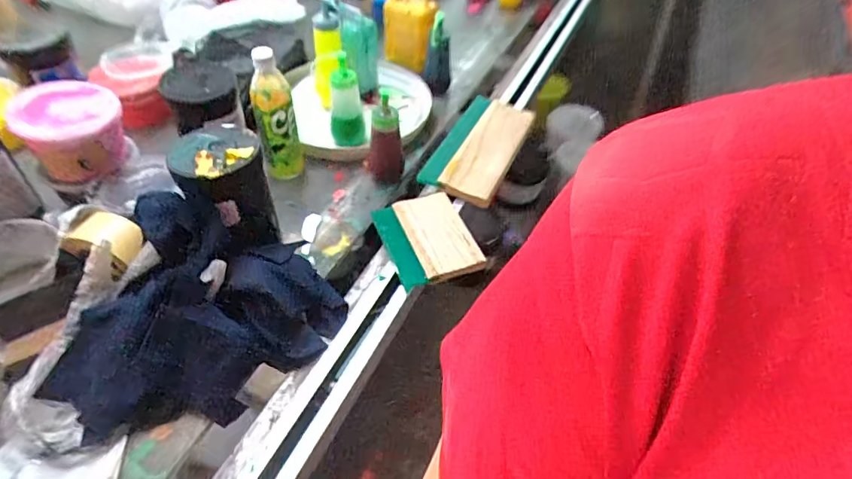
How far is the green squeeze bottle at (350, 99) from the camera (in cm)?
84.7
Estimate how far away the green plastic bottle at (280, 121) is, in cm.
75.6
